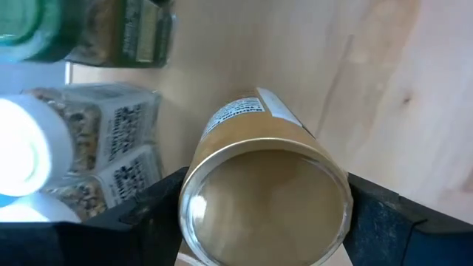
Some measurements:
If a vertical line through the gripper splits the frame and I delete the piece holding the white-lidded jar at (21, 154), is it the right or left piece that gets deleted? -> Left.
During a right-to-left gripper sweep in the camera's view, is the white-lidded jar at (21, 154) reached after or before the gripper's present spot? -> After.
